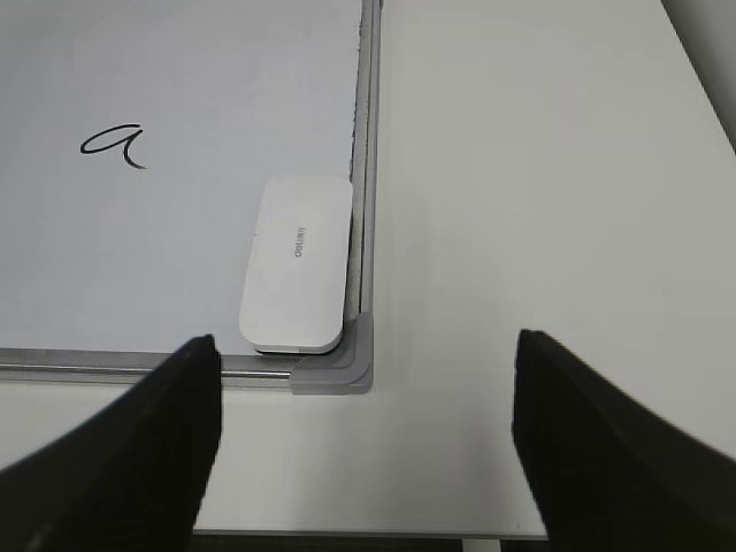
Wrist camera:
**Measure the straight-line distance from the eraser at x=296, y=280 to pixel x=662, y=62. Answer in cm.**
38.7 cm

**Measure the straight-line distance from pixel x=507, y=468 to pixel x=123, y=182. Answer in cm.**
32.9 cm

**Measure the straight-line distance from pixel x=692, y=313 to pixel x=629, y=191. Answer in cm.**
10.4 cm

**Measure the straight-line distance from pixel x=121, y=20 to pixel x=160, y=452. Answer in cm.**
56.3 cm

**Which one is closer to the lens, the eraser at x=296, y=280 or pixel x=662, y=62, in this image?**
I'd say the eraser at x=296, y=280.

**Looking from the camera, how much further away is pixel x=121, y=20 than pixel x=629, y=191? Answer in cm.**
13.2 cm farther.

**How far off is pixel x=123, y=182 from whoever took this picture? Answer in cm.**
The camera is 42.2 cm from pixel x=123, y=182.

